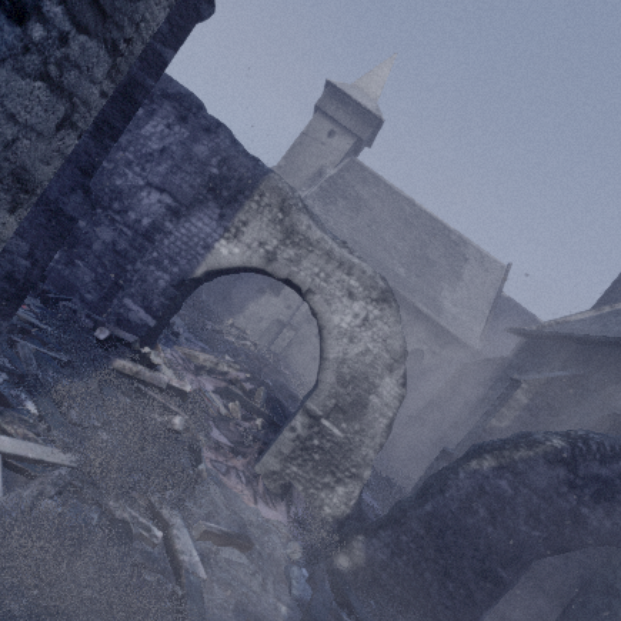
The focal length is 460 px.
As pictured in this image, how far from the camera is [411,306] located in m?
26.5

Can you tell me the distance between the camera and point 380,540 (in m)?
6.38

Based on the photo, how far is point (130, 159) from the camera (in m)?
7.88

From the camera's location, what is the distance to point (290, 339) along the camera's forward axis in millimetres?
24666

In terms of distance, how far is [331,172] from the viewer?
29077mm

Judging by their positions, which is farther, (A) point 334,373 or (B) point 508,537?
(A) point 334,373

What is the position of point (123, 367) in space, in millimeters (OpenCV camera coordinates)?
(-2900, 877, 6755)

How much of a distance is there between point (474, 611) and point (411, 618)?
0.88 m

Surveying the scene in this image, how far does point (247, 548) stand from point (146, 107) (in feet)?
24.0

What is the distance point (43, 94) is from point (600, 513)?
743cm

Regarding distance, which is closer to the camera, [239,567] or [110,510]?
[110,510]

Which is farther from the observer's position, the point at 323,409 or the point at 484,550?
the point at 323,409

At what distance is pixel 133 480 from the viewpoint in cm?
456

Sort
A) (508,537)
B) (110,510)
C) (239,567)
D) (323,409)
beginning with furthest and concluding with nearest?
(323,409) > (508,537) > (239,567) > (110,510)

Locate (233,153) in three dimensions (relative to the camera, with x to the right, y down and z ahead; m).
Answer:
(-1.38, -2.75, 7.89)

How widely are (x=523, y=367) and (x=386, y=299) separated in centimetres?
1125

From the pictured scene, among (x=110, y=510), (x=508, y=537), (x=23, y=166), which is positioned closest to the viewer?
(x=23, y=166)

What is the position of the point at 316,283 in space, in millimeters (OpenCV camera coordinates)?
(54, -455, 7695)

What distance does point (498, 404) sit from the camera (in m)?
13.9

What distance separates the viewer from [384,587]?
6323 millimetres

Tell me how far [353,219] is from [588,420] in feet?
59.2

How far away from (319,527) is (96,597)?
4272mm

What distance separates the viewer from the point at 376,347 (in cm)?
758
